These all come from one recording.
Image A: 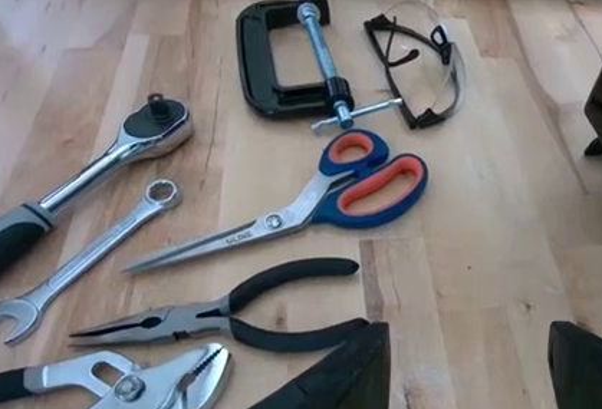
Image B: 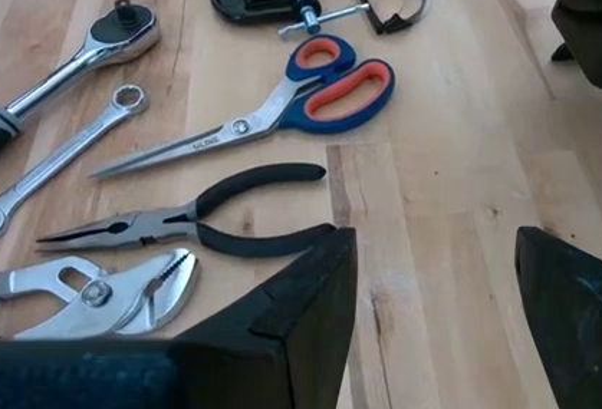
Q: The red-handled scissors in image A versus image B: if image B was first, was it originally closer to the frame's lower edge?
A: no
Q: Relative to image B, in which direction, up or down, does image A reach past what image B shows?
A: up
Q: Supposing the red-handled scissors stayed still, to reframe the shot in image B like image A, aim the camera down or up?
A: up
